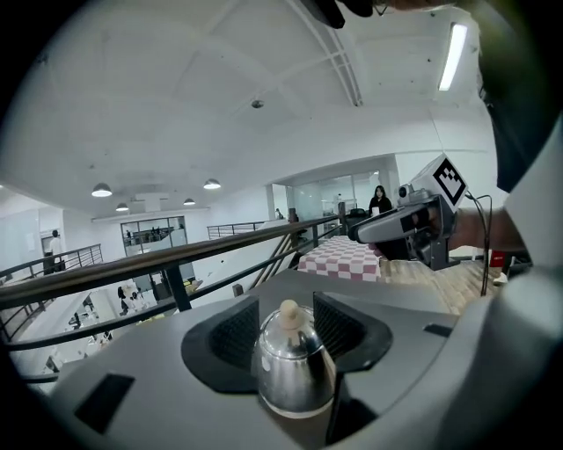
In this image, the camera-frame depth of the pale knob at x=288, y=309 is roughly fifteen centimetres.
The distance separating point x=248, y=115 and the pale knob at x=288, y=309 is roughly three hundred sixty-eight centimetres.
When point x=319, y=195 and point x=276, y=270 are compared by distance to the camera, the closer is point x=276, y=270.
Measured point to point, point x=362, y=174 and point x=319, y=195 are one hundred seventy-five centimetres apart.
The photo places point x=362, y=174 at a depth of four hundred seven centimetres.
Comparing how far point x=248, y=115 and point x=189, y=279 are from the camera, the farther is point x=189, y=279.
